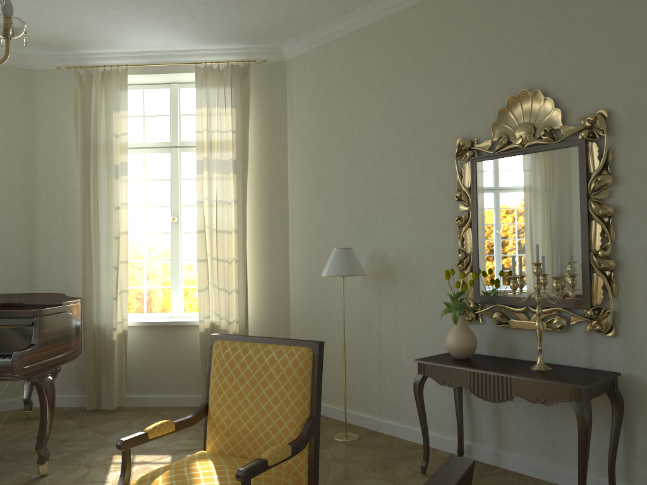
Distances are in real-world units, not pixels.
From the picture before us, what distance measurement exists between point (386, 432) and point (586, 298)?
206 cm

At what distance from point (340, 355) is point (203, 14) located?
324 centimetres

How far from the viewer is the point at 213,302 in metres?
5.60

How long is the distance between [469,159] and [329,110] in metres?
1.67

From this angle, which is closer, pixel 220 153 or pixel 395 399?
pixel 395 399

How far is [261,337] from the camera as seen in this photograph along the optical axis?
2720 millimetres

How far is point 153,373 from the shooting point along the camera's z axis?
18.7 feet

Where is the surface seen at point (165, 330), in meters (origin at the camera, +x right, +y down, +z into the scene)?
(-1.60, 0.90, 5.70)

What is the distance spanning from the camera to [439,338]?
4.29m

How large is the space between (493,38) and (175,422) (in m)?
3.26

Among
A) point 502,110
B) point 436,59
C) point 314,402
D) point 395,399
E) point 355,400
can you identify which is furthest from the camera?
point 355,400

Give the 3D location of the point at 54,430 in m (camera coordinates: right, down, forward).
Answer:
(-2.36, 1.65, 4.92)

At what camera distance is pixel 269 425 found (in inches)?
101

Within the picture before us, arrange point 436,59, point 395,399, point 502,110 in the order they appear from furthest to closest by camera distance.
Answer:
point 395,399 → point 436,59 → point 502,110

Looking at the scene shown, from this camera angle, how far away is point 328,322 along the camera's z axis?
17.1 feet

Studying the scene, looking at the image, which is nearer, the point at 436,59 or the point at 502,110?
the point at 502,110

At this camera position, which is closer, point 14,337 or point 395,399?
point 14,337

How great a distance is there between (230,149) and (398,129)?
5.94 feet

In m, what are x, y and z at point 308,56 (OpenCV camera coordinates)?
(-0.14, -1.81, 5.46)

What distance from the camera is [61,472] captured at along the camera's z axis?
3.93 metres

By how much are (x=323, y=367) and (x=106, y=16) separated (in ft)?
12.1

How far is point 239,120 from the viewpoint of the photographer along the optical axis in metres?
5.57

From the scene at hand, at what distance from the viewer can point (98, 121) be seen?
5638 millimetres
